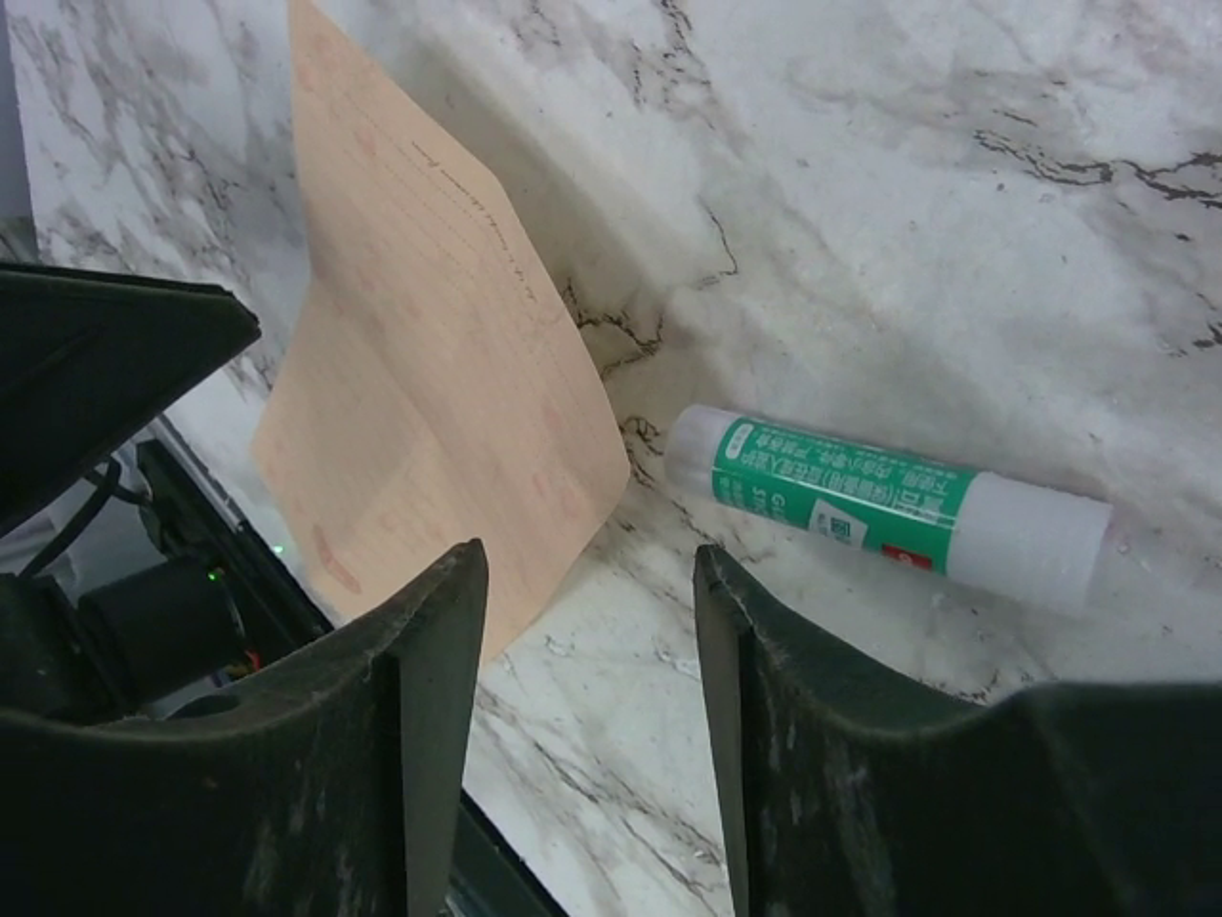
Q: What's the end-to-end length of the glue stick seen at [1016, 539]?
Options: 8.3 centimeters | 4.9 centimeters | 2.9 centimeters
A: 8.3 centimeters
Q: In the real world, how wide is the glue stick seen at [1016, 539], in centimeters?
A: 1.9 centimeters.
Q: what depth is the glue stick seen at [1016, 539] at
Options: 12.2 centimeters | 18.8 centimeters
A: 12.2 centimeters
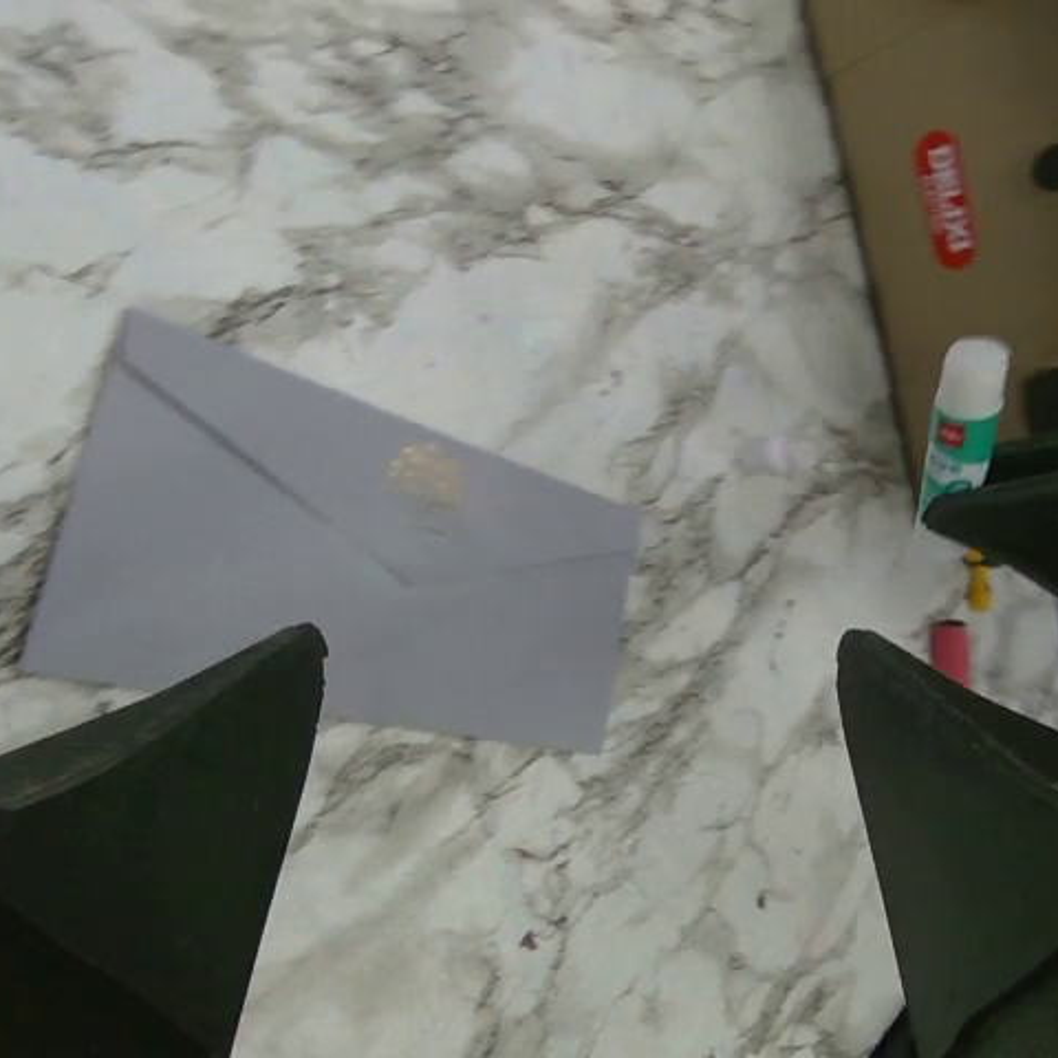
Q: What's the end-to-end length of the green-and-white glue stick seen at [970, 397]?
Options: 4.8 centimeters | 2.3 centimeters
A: 4.8 centimeters
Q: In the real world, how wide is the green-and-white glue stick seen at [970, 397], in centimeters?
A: 2.0 centimeters.
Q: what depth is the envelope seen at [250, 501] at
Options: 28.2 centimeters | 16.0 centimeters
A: 28.2 centimeters
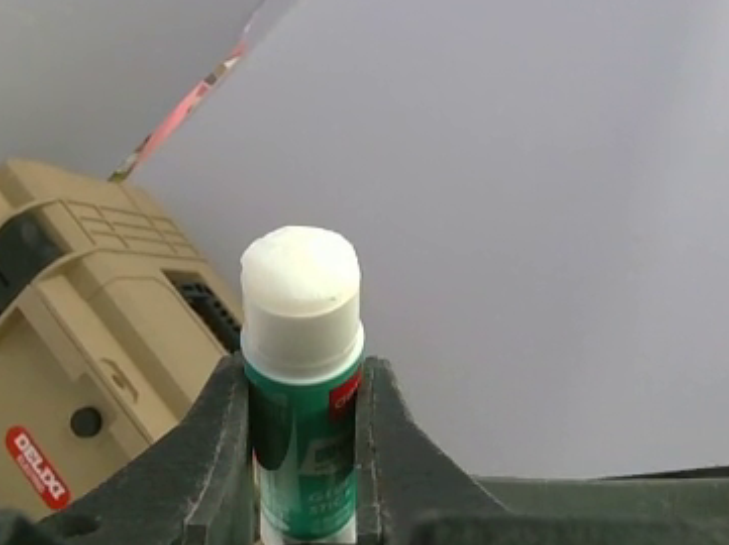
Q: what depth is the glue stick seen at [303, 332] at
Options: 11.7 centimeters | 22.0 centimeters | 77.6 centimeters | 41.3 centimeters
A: 11.7 centimeters
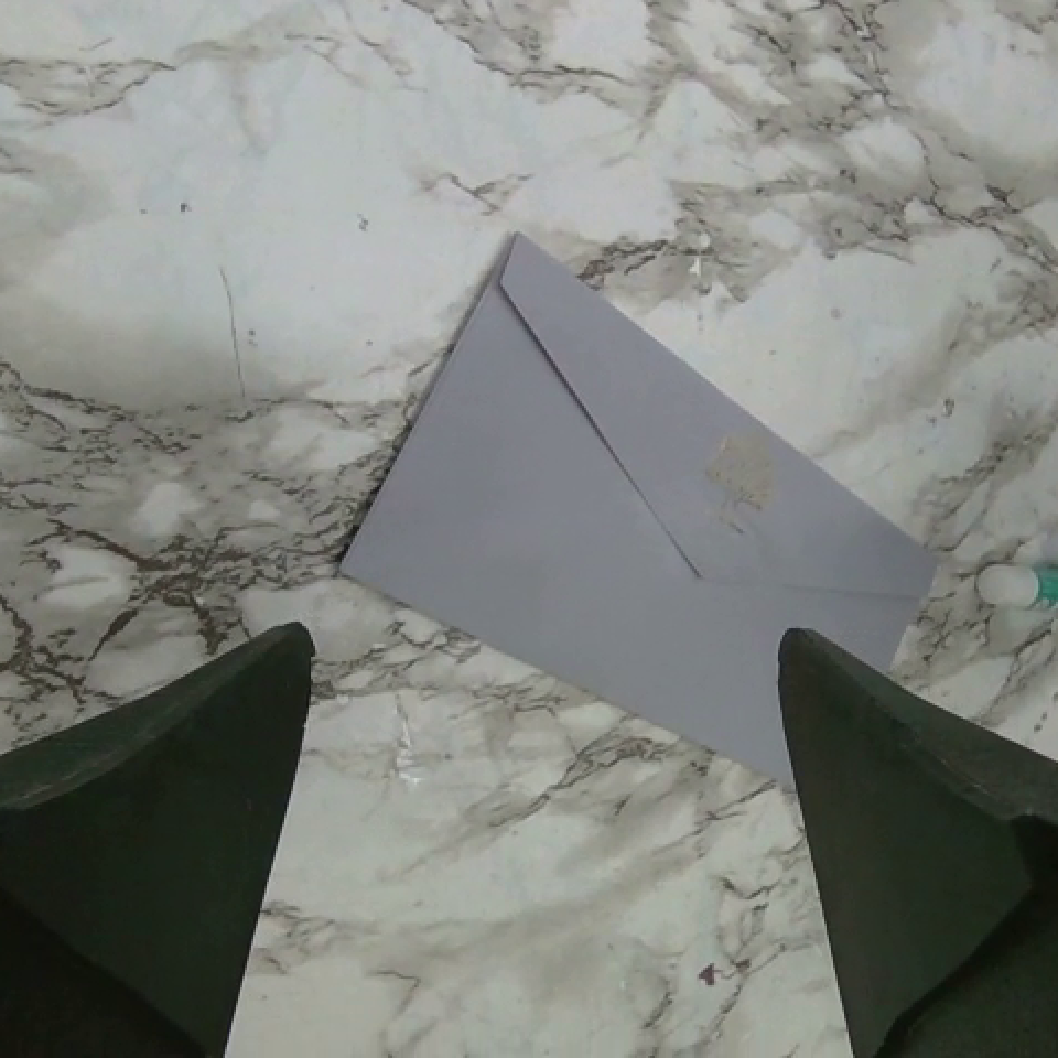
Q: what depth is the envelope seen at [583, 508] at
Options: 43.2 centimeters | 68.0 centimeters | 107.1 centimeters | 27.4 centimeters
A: 27.4 centimeters
